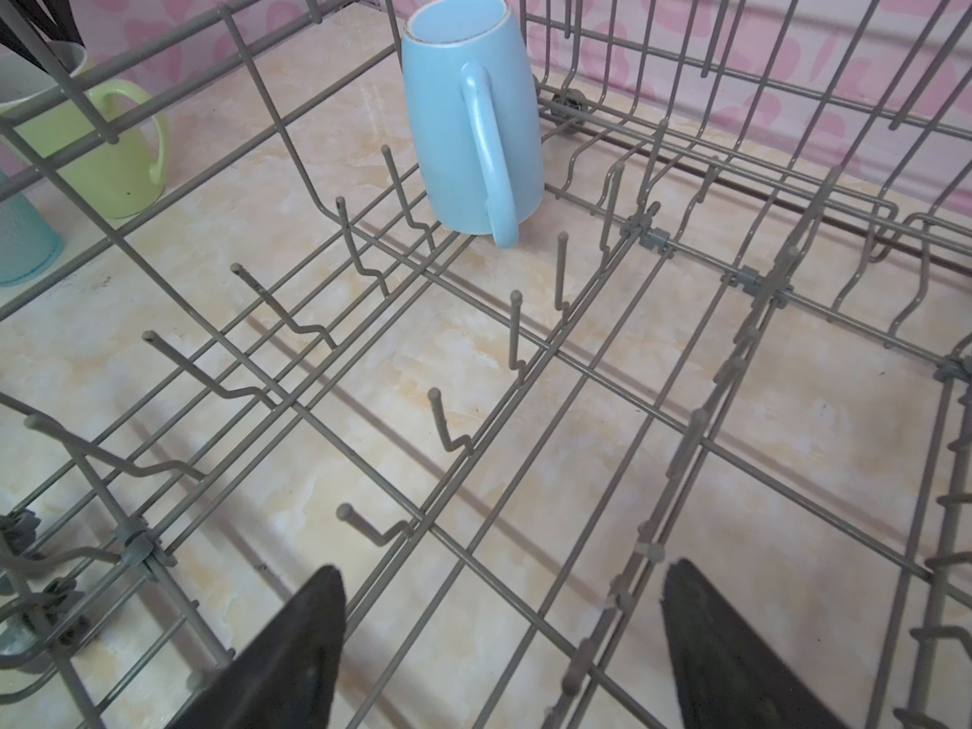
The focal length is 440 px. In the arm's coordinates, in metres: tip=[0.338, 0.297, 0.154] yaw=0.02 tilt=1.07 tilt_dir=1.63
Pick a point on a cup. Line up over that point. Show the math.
Cup: at (137, 175)
Where the gripper would land: (515, 629)
Gap right in the image ≈ -0.309 m
Gap up in the image ≈ 0.308 m
Image right, in the arm's axes = (cos(yaw), sin(yaw)) = (cos(0.02), sin(0.02)) = (1.000, 0.020)
Image up, in the arm's axes = (-sin(yaw), cos(yaw)) = (-0.020, 1.000)
Move = gap right × image right + gap up × image up = -0.309 × (1.000, 0.020) + 0.308 × (-0.020, 1.000) = (-0.315, 0.302) m
Goal = tip + move = (0.338, 0.297) + (-0.315, 0.302) = (0.023, 0.599) m
Distance to move = √((-0.315)² + 0.302²) = 0.436 m
Already lined up (within 0.02 m)? 0.436 ≥ 0.02, so no
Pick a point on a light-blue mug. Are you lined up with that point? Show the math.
Light-blue mug: at (465, 60)
Where the gripper would land: (515, 629)
Gap right in the image ≈ -0.013 m
Gap up in the image ≈ 0.216 m
Image right, in the arm's axes = (cos(yaw), sin(yaw)) = (cos(0.02), sin(0.02)) = (1.000, 0.020)
Image up, in the arm's axes = (-sin(yaw), cos(yaw)) = (-0.020, 1.000)
Move = gap right × image right + gap up × image up = -0.013 × (1.000, 0.020) + 0.216 × (-0.020, 1.000) = (-0.017, 0.216) m
Goal = tip + move = (0.338, 0.297) + (-0.017, 0.216) = (0.321, 0.513) m
Distance to move = √((-0.017)² + 0.216²) = 0.217 m
Lined up (within 0.02 m)? 0.217 ≥ 0.02, so no
